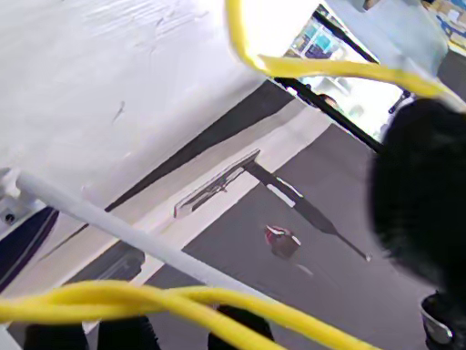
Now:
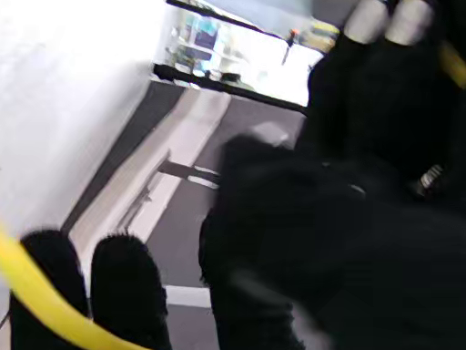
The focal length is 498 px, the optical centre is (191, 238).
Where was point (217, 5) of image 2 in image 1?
[350, 29]
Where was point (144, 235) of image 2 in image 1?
[207, 221]
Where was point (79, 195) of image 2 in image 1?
[164, 160]
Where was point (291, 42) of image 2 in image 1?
[405, 92]
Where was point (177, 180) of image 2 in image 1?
[255, 182]
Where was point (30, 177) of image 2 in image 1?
[140, 128]
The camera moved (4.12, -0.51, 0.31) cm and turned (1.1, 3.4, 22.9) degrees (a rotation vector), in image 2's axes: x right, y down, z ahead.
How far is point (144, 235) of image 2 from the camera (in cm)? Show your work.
In image 1: (207, 221)
Lens distortion: small
Corrected for the turn = (207, 221) rotated by (-1.1, -3.4, -22.9) degrees = (172, 231)
Shift in x = 172 - 144 = 28 px
Pixels from centre = 172 - 191 = -19 px
Depth = (focal length * move right - pixels from centre * move ahead) / shift = (498 * 4.12 - (-19) * 0.31) / 28 = (2051.76 - (-5.89)) / 28 = 2057.65 / 28 = 73.5 cm
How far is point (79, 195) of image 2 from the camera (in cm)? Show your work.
In image 1: (164, 160)
Lens distortion: small
Corrected for the turn = (164, 160) rotated by (-1.1, -3.4, -22.9) degrees = (109, 192)
Shift in x = 109 - 79 = 30 px
Pixels from centre = 109 - 191 = -82 px
Depth = (focal length * move right - pixels from centre * move ahead) / shift = (498 * 4.12 - (-82) * 0.31) / 30 = (2051.76 - (-25.42)) / 30 = 2077.18 / 30 = 69.2 cm
